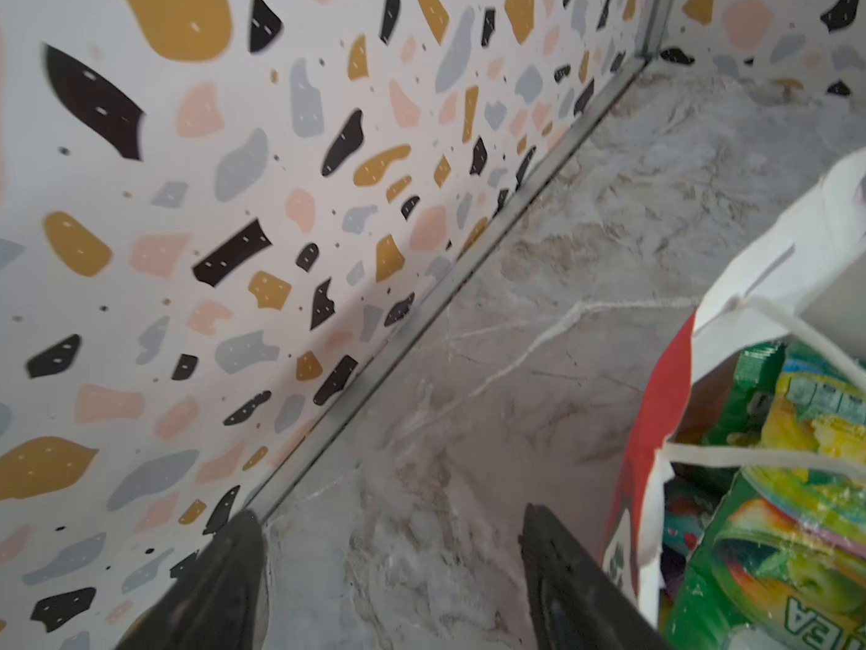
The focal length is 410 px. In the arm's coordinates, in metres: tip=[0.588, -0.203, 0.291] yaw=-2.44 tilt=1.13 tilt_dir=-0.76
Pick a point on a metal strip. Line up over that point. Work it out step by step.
Metal strip: pixel (276, 486)
Spot straight below the gripper: (471, 609)
Error right in the picture ≈ -0.174 m
Error up in the picture ≈ 0.093 m
Picture right, in the arm's axes = (cos(yaw), sin(yaw)) = (cos(-2.44), sin(-2.44)) = (-0.764, -0.645)
Picture up, in the arm's axes = (-sin(yaw), cos(yaw)) = (0.645, -0.764)
Move = error right × picture right + error up × picture up = -0.174 × (-0.764, -0.645) + 0.093 × (0.645, -0.764) = (0.193, 0.041) m
Target = tip + move = (0.588, -0.203) + (0.193, 0.041) = (0.781, -0.162) m
Distance to move = √(0.193² + 0.041²) = 0.197 m
Lined up before the move (within 0.02 m)? 0.197 ≥ 0.02, so no
